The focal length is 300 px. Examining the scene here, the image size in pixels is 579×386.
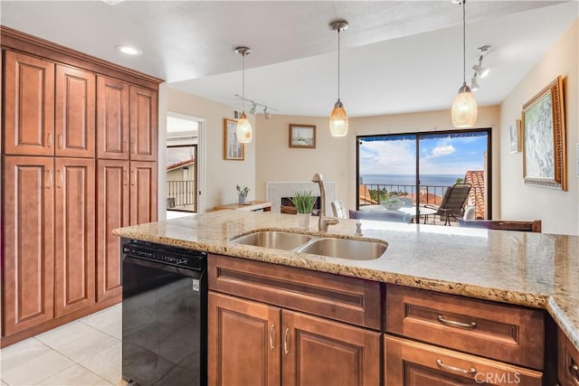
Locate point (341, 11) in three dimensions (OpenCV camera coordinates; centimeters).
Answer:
(30, -105, 174)

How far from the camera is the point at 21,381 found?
178 centimetres

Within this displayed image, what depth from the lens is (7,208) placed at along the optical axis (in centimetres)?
205

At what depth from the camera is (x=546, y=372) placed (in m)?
0.85

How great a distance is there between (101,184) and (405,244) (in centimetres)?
249

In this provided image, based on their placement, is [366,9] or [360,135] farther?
[360,135]

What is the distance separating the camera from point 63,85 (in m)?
2.30

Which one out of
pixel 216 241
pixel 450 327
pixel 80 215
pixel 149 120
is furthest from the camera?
pixel 149 120

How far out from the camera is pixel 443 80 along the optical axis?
3.68 metres

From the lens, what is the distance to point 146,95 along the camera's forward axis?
2951 millimetres

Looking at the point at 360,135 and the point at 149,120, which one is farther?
the point at 360,135

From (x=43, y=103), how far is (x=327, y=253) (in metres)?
2.29

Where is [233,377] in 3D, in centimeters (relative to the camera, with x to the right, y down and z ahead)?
(-26, 85, 139)

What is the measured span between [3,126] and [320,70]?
110 inches

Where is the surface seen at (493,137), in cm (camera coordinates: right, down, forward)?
(349, -95, 515)

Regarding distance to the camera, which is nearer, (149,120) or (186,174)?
(149,120)

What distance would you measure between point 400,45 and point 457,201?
374cm

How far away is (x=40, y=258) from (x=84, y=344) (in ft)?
2.35

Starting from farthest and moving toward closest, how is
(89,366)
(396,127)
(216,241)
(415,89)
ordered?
(396,127)
(415,89)
(89,366)
(216,241)

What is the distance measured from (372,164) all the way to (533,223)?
420 cm

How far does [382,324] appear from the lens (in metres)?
1.07

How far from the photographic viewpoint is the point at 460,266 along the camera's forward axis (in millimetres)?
1098

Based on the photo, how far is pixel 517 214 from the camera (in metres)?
3.91
